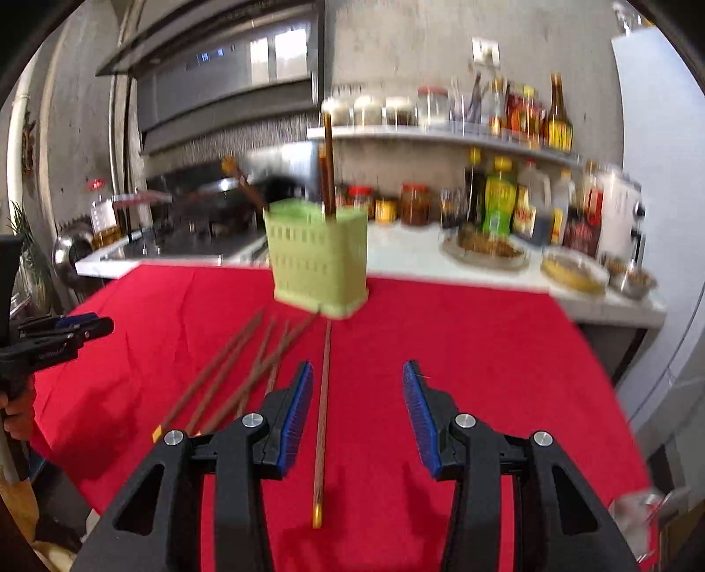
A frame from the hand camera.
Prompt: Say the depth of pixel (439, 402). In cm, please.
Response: About 8.5 centimeters

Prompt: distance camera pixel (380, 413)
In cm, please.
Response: About 23.7 centimeters

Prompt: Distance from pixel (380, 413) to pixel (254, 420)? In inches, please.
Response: About 7.3 inches

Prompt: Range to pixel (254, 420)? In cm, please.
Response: About 7.4 centimeters

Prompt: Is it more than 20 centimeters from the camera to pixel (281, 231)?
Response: Yes

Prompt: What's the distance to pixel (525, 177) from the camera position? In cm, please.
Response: About 63.7 centimeters

